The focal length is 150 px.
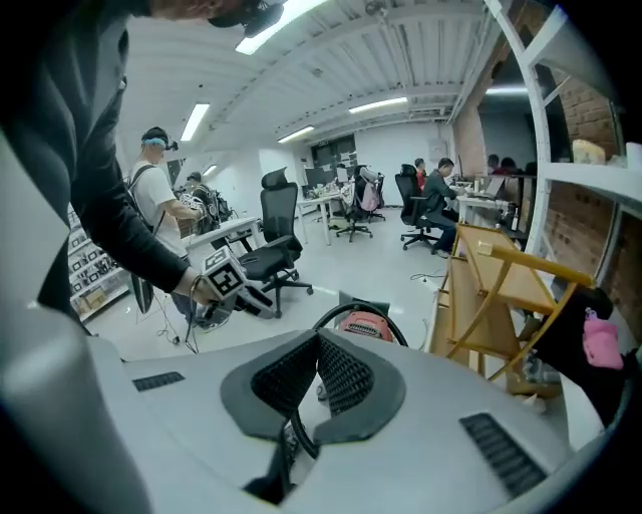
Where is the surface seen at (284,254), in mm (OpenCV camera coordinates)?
(-262, -6, 1146)

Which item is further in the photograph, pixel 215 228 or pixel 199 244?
pixel 215 228

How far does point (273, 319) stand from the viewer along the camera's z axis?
122.3 cm

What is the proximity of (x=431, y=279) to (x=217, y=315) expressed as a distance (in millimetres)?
1701

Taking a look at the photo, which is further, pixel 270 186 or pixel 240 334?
pixel 270 186

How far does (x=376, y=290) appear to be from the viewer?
1348mm

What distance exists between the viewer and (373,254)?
2.006 metres

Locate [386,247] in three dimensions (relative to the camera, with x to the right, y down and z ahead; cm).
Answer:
(100.5, -11.4, 212.5)

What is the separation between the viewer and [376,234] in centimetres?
267.9

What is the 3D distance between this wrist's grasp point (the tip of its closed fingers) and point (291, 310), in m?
1.290

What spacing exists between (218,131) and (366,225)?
13.619 ft

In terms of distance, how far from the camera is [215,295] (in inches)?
10.51

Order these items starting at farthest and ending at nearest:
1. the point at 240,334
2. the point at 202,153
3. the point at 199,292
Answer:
the point at 202,153
the point at 240,334
the point at 199,292

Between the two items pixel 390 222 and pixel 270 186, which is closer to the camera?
pixel 270 186

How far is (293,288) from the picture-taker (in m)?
1.599

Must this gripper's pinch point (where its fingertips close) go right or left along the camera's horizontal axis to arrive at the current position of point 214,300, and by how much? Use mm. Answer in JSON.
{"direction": "left", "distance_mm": 210}

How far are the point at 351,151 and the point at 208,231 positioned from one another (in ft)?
17.772

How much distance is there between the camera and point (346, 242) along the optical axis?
2560 millimetres

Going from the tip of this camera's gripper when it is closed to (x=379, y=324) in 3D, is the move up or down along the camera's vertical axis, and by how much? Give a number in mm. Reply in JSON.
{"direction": "down", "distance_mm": 210}

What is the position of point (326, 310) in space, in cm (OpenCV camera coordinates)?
(6.7, 46.7, 123.2)

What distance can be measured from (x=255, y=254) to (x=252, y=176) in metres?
3.935

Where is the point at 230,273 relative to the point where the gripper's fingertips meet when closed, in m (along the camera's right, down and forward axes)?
(-0.164, -0.017, 0.164)

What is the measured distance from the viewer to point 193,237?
46.53 inches

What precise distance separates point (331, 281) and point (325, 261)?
0.491 m

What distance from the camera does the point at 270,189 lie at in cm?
137.3

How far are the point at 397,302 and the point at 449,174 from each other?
166.9 centimetres

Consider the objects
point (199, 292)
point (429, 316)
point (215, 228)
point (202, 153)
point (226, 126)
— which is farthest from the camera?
point (202, 153)
